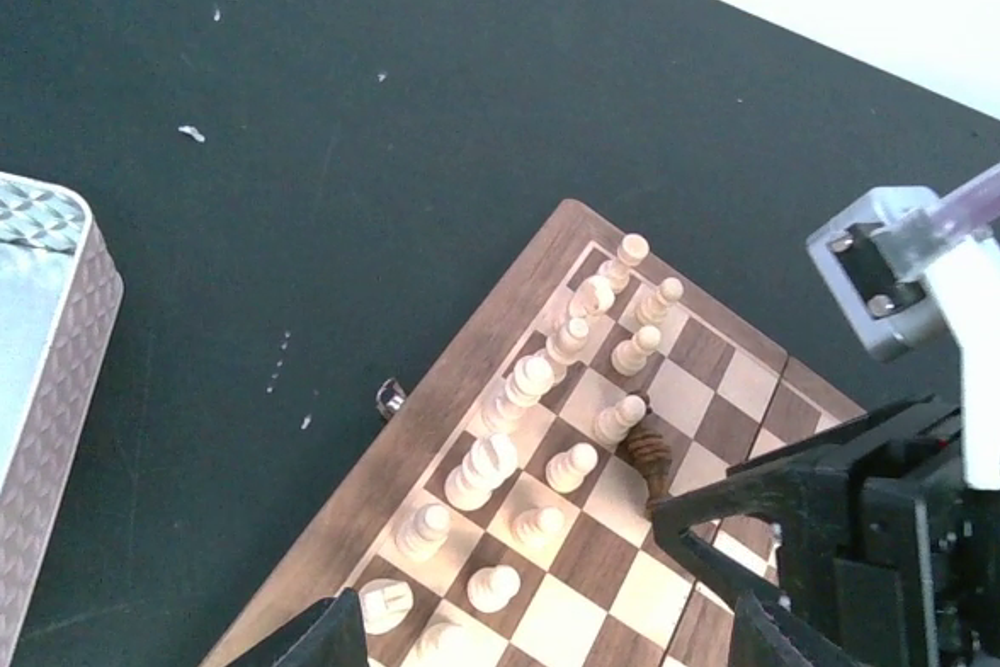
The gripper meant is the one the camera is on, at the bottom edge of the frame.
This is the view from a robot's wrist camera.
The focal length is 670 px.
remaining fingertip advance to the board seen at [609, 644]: 12.4 cm
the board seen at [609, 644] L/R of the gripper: right
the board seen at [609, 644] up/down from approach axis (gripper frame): down by 12.6 cm
